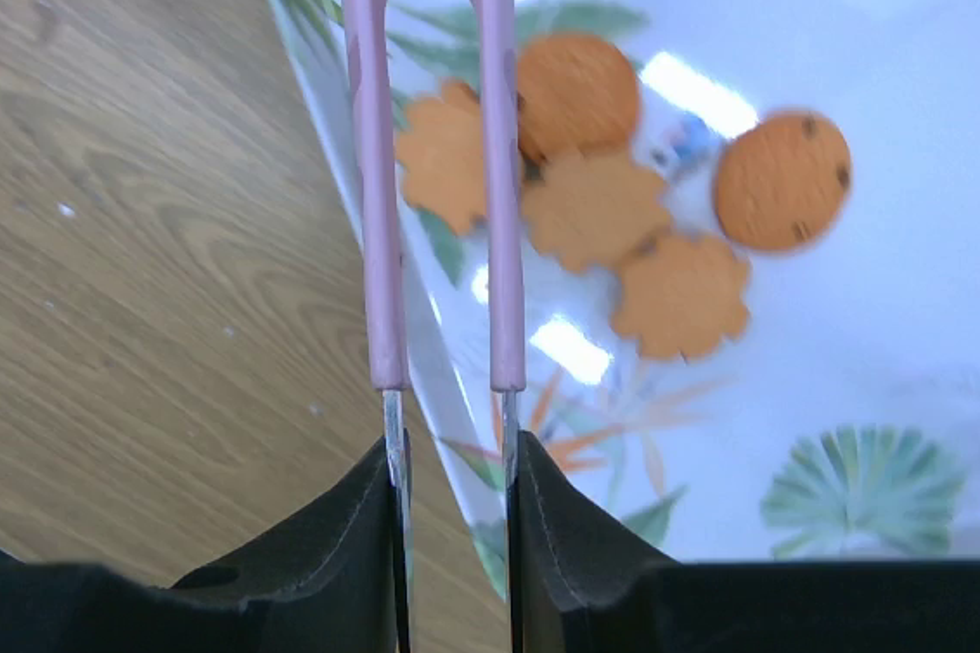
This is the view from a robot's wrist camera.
How much jaw opening does the scallop-edged orange cookie seen at (681, 305) require?
3.7 centimeters
What's the distance from my viewpoint to the scallop-edged orange cookie seen at (681, 305)?
21.7 centimeters
how far apart the scallop-edged orange cookie seen at (681, 305) and the leaf-print tray seen at (866, 423)
8.6 centimeters
depth of the leaf-print tray seen at (866, 423)
24.0 centimeters
